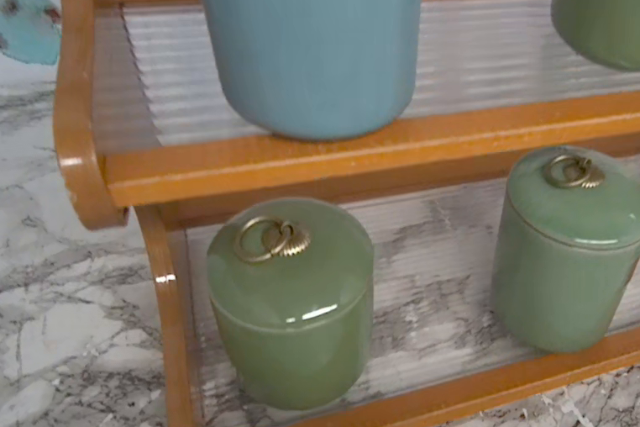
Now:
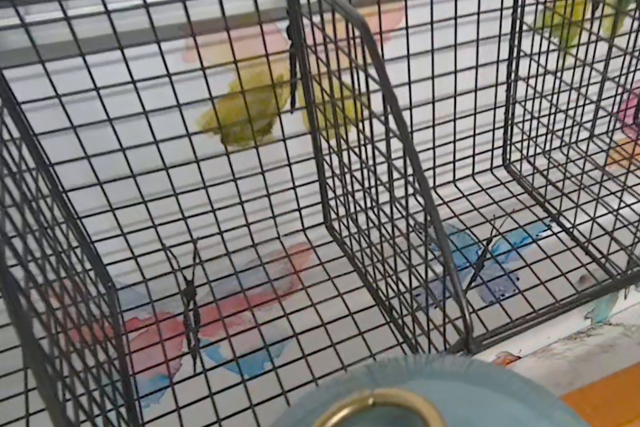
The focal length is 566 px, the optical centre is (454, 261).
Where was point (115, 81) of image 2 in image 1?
out of view
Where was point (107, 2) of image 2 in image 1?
out of view
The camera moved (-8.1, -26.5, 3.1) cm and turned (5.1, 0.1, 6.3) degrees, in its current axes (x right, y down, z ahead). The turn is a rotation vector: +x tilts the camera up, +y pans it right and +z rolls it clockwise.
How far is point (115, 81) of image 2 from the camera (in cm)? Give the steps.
Match in image 1: out of view, so can't triangulate
Estimated depth ≈ 22.6 cm
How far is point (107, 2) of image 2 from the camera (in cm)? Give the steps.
Match in image 1: out of view, so can't triangulate
Estimated depth ≈ 20.6 cm
